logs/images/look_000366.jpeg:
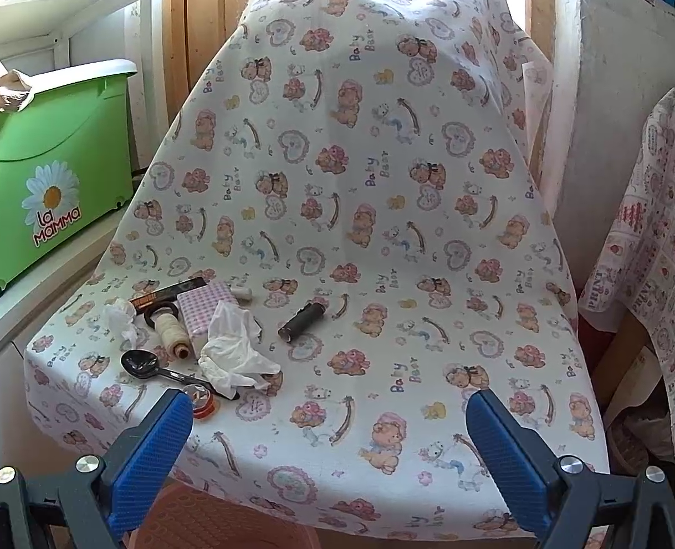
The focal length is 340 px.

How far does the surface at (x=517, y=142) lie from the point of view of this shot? Around 415 mm.
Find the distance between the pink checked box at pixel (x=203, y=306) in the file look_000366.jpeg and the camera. Around 283 mm.
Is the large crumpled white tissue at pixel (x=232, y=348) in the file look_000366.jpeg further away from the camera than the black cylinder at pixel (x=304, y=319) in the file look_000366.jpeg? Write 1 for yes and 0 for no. 0
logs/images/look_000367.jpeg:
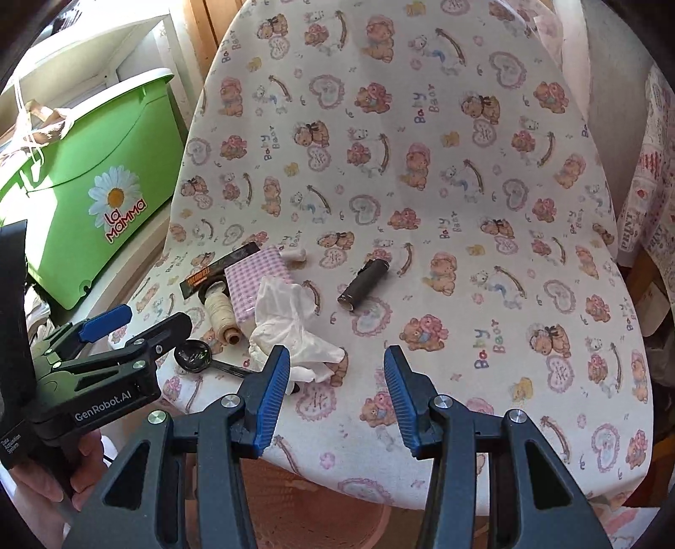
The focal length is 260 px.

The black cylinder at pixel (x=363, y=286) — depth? Around 195 mm.
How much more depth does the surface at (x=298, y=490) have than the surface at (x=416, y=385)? Around 319 mm.
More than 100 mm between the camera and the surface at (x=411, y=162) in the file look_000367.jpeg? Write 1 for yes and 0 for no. 1
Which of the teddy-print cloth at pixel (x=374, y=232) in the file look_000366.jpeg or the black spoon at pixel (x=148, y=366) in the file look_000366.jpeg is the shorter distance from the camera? The black spoon.
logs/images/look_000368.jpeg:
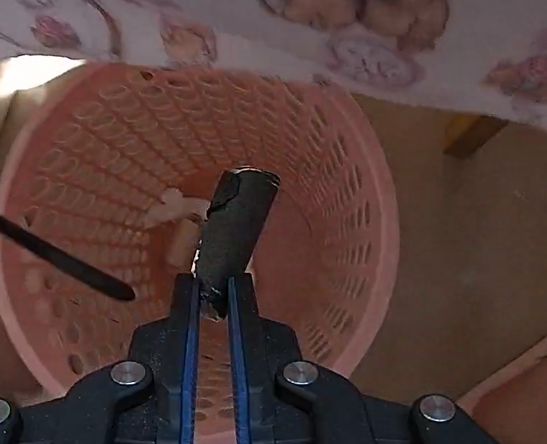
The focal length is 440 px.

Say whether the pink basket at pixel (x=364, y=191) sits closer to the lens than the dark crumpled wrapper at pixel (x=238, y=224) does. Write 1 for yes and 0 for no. 0
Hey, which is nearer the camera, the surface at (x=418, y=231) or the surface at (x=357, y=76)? The surface at (x=357, y=76).
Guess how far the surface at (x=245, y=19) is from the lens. Around 85 mm.
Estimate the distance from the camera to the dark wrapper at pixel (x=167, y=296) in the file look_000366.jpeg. Around 335 mm.
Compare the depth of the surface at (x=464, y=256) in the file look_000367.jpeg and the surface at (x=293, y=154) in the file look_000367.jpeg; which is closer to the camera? The surface at (x=464, y=256) in the file look_000367.jpeg.
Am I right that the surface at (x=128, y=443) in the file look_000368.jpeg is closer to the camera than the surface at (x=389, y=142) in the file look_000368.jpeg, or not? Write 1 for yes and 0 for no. 1
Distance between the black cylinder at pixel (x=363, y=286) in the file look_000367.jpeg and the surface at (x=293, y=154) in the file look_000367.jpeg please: Around 161 mm.
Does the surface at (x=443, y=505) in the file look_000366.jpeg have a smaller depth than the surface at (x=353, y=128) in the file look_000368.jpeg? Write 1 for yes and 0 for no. 1
